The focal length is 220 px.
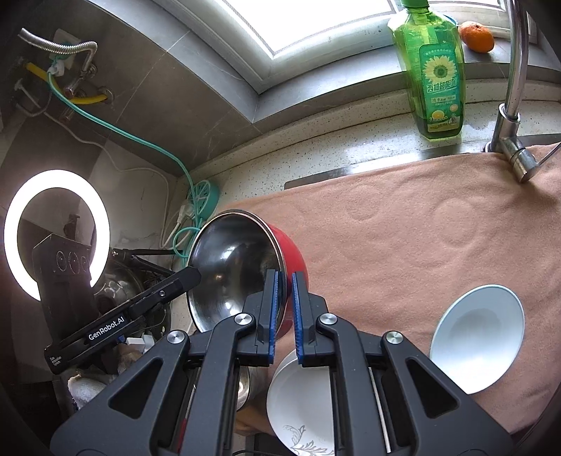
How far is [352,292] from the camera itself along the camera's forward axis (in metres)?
0.246

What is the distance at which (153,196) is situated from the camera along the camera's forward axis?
55.0 centimetres

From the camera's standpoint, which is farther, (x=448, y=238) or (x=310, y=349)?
(x=448, y=238)

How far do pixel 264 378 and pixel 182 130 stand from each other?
0.513 m

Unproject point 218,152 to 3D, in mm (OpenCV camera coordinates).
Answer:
(-158, -176, 505)

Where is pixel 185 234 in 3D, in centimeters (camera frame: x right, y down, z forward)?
(-25.3, 3.2, 52.8)

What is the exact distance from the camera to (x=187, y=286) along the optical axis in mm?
166

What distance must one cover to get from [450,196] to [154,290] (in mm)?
332

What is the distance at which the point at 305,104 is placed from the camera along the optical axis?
0.356m

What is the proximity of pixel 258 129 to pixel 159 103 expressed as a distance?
8.89 inches

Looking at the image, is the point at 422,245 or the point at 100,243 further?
the point at 100,243

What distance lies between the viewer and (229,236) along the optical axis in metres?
0.181

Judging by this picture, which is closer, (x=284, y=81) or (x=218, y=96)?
(x=218, y=96)

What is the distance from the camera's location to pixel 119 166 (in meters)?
0.458

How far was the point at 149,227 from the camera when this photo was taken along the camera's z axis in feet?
1.737

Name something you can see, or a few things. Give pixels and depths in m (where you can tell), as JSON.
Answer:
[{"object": "faucet", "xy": [515, 98]}, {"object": "green soap bottle", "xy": [435, 77], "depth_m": 0.167}, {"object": "white bowl", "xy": [480, 337]}]

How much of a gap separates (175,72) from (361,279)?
1.440ft

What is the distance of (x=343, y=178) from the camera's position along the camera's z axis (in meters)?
0.314
